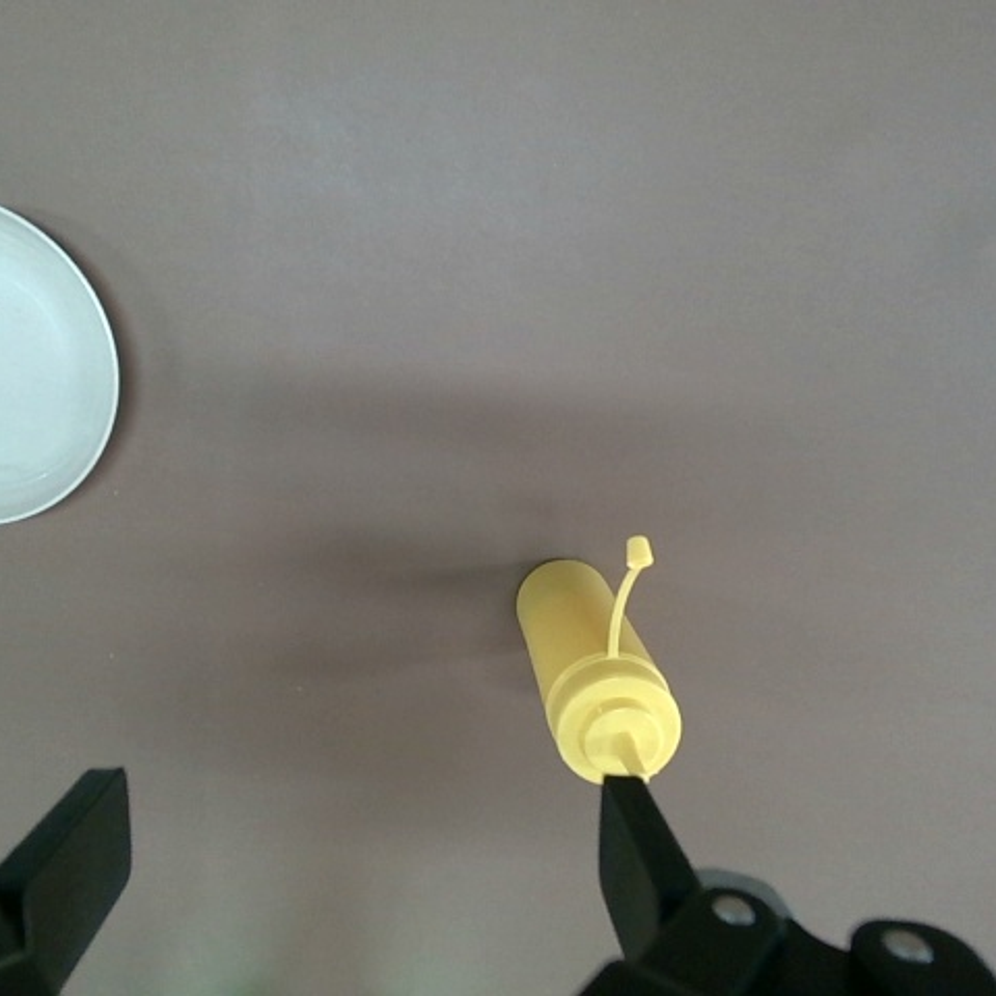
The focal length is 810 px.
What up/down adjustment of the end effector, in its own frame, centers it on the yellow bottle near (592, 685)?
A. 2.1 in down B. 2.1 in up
A.
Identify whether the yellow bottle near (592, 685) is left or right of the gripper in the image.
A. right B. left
A.
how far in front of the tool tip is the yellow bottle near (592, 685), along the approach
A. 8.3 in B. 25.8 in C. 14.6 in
A.
